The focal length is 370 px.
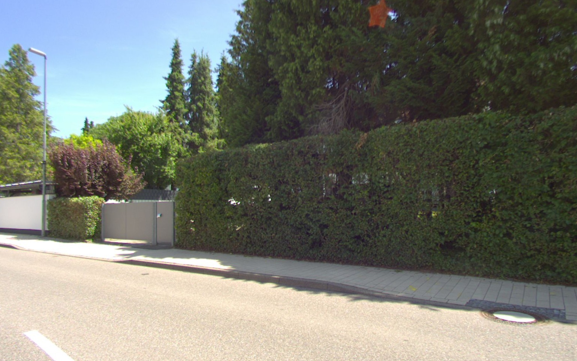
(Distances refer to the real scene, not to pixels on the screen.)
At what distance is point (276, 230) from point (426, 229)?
11.9ft

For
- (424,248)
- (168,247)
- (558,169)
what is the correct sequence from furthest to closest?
1. (168,247)
2. (424,248)
3. (558,169)

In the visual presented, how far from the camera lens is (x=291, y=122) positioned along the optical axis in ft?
33.5

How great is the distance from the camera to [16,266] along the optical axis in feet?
31.3

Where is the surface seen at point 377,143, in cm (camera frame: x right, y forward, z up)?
(178, 749, 71)

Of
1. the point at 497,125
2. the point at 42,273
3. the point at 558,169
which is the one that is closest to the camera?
the point at 558,169

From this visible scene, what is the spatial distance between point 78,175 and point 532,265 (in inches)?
652

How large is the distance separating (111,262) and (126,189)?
782 cm

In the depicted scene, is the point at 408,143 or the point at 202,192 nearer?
the point at 408,143

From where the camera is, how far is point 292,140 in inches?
416

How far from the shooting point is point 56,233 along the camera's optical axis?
1625cm

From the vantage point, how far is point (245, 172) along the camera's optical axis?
31.3 feet

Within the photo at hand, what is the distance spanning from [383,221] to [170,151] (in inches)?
650

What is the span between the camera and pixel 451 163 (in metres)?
6.72

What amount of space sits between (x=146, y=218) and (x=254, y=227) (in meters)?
5.76

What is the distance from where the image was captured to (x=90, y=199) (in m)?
16.5

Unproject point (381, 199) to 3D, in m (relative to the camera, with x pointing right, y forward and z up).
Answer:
(1.88, 7.55, -0.36)

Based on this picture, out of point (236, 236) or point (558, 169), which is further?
point (236, 236)

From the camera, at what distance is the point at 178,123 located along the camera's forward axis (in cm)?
2379

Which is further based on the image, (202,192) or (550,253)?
(202,192)

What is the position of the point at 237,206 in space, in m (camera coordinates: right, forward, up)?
(-1.38, 10.04, -0.67)

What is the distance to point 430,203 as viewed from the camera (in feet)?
22.5

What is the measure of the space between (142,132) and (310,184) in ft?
49.0
